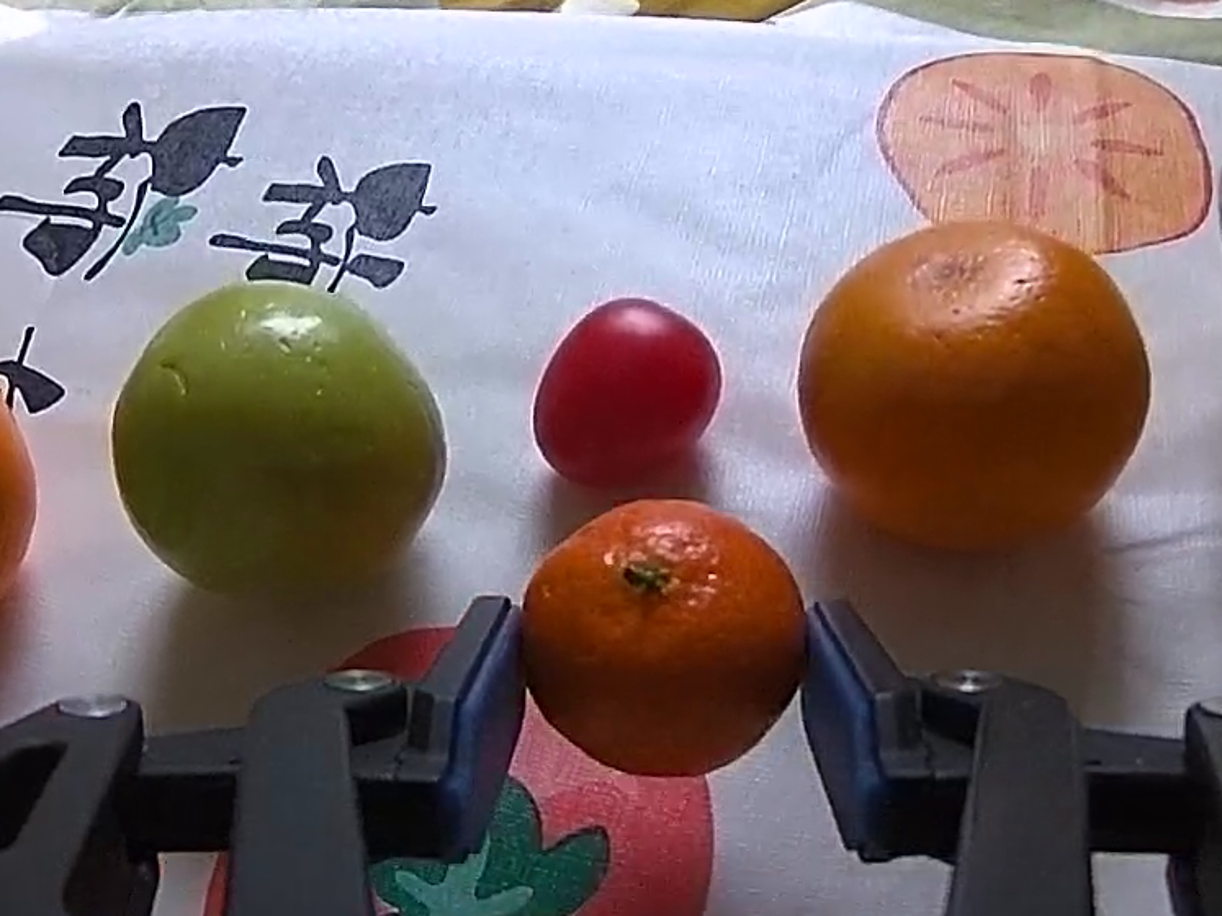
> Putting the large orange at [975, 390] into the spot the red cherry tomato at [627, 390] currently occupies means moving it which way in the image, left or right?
left
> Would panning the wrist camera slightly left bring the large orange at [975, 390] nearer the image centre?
no
